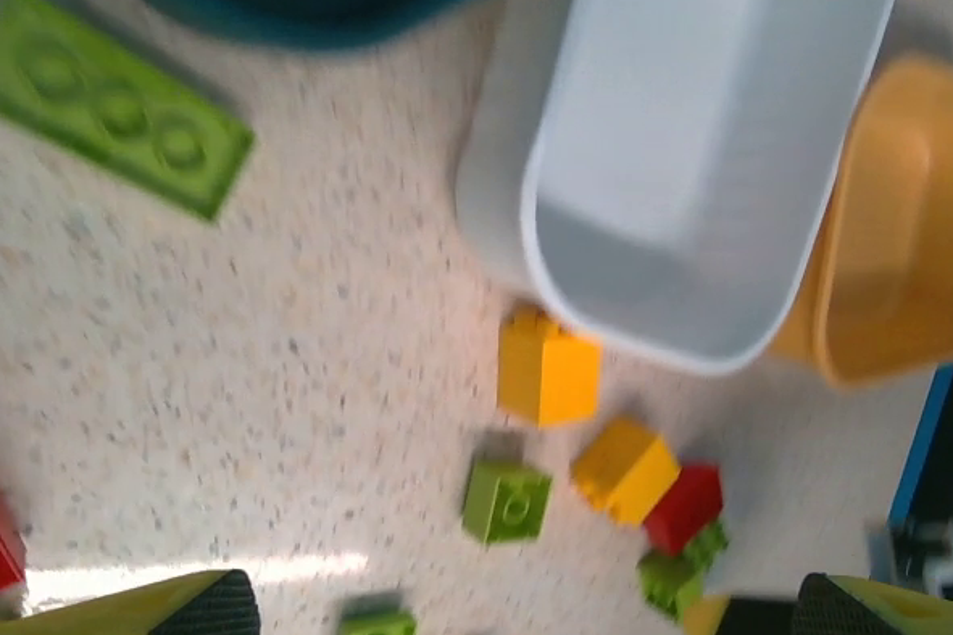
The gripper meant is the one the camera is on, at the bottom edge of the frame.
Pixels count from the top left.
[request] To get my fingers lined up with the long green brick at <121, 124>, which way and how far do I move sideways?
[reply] The lateral offset of the long green brick at <121, 124> from the gripper fingertips is 11.2 centimetres left.
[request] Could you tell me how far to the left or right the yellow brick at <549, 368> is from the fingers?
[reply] Lining my fingers up with the yellow brick at <549, 368> takes a sideways move of 0.9 centimetres right.
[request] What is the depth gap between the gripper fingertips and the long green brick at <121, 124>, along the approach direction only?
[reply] For the fingertips to be even with the long green brick at <121, 124>, the arm must advance 11.5 centimetres.
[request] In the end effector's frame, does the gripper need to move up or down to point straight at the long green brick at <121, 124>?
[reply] In gripper coordinates, pointing straight at the long green brick at <121, 124> requires the gripper to move up.
